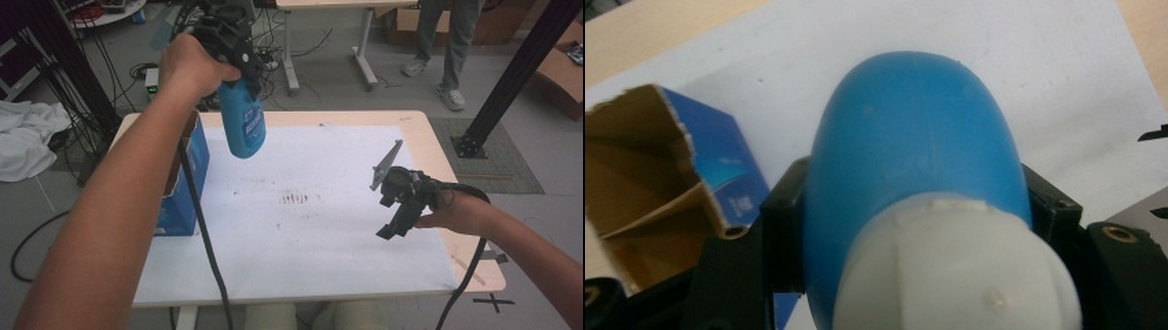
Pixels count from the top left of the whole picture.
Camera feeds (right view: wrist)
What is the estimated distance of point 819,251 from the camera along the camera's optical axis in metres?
0.07

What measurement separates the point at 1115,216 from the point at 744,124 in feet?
1.87

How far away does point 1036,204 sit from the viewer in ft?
0.27

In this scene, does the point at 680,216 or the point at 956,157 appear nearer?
the point at 956,157

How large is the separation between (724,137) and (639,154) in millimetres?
98

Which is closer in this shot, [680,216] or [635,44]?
[680,216]

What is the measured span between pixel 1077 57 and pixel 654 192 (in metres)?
0.59

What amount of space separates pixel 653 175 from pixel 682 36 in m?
0.21

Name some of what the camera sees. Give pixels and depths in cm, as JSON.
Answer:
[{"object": "white cap", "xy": [956, 268], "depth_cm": 4.9}]

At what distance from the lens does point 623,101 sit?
0.26 metres

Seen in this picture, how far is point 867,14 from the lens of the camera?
42.1 cm

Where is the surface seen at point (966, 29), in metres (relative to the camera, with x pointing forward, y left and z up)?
(0.430, -0.130, 0.197)

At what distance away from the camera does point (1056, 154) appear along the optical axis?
0.44 metres

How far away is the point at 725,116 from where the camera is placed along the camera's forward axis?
15.27 inches

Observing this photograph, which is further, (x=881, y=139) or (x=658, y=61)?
(x=658, y=61)

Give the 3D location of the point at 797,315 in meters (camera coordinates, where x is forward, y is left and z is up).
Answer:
(0.421, 0.112, -0.213)

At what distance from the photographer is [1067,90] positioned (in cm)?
44.1

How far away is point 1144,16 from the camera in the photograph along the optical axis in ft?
1.46
